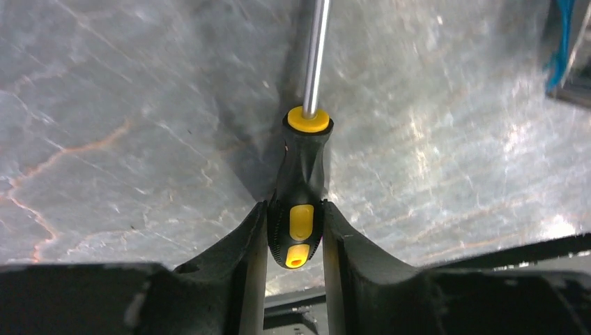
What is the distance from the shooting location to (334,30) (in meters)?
0.091

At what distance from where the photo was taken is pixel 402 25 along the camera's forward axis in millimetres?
92

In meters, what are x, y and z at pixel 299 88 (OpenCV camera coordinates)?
(0.000, -0.028, 0.106)

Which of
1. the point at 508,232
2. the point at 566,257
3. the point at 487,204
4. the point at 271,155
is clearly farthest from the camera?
the point at 566,257

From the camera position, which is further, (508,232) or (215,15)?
(508,232)

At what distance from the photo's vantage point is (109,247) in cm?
17.5

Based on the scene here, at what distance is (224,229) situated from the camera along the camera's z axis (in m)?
0.168

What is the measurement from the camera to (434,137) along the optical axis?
0.128 m

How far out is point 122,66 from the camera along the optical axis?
9.5cm

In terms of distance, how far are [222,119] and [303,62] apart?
37 millimetres

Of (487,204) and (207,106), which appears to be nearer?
(207,106)

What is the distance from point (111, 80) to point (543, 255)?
0.945 feet

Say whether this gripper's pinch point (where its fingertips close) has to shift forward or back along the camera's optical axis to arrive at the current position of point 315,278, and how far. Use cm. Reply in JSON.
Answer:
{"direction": "forward", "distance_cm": 7.7}

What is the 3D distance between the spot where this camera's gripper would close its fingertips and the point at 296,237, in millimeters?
21

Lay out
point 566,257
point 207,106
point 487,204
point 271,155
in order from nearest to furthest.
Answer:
1. point 207,106
2. point 271,155
3. point 487,204
4. point 566,257

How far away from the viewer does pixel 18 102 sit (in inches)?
4.02

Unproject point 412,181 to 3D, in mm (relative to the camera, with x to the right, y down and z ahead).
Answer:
(55, 6, 148)

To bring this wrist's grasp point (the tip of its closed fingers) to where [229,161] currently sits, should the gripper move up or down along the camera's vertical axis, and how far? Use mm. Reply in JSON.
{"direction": "up", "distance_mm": 21}

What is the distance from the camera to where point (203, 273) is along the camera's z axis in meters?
0.066

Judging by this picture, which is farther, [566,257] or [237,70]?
[566,257]

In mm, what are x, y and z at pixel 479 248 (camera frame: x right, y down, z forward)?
(125, 56, 209)

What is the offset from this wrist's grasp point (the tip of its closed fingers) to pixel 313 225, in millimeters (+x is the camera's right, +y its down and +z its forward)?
(8, 6, -17)

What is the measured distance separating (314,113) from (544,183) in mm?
136

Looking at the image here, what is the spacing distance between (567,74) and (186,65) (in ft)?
0.389

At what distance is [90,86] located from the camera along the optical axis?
10.0cm

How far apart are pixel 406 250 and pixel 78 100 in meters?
0.195

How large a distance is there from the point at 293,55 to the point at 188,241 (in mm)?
128
